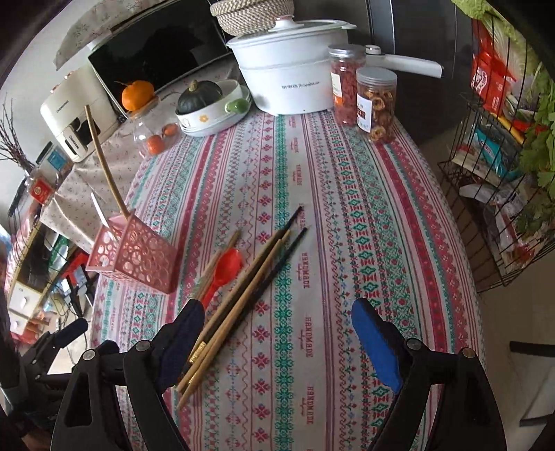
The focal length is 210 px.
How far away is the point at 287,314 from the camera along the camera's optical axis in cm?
21.1

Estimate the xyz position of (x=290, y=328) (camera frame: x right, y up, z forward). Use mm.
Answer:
(11, -84, 204)

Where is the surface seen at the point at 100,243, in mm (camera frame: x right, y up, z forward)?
(-231, 1, 205)

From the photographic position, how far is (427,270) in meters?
0.189

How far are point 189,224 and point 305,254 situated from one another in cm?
18.0

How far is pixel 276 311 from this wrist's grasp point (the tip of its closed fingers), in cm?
9.2

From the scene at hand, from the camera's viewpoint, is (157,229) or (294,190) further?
(157,229)

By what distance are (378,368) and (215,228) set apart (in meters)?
0.259

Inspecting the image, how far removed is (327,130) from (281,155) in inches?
3.87

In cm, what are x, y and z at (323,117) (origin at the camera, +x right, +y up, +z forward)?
(8.3, 23.9, 34.6)

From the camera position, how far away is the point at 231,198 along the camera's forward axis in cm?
30.2

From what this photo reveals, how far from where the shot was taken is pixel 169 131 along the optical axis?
436 millimetres

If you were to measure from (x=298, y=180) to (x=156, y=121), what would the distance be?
0.381m

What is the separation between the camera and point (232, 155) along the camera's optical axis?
34.9cm

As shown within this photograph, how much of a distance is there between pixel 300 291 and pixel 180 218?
0.219m

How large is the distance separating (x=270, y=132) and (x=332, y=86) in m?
0.144

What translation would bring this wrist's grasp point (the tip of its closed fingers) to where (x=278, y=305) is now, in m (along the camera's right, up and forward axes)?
(-0.002, -0.027, 0.089)

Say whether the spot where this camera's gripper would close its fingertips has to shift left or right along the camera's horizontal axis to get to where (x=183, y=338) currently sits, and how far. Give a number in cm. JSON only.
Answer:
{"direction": "left", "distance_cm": 4.5}

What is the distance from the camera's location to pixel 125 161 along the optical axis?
52.4 cm

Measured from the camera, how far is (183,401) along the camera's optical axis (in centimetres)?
17.7

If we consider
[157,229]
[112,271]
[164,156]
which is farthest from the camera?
[164,156]

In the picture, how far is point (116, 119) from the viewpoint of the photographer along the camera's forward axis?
1.458ft

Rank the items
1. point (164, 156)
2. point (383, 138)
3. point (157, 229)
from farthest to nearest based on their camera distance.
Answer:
point (164, 156) → point (157, 229) → point (383, 138)

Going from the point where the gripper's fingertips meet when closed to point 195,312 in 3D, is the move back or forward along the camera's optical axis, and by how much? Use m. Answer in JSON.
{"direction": "back", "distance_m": 0.029}

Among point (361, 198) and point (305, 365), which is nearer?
point (305, 365)

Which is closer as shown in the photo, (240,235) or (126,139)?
(240,235)

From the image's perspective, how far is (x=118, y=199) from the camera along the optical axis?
0.174m
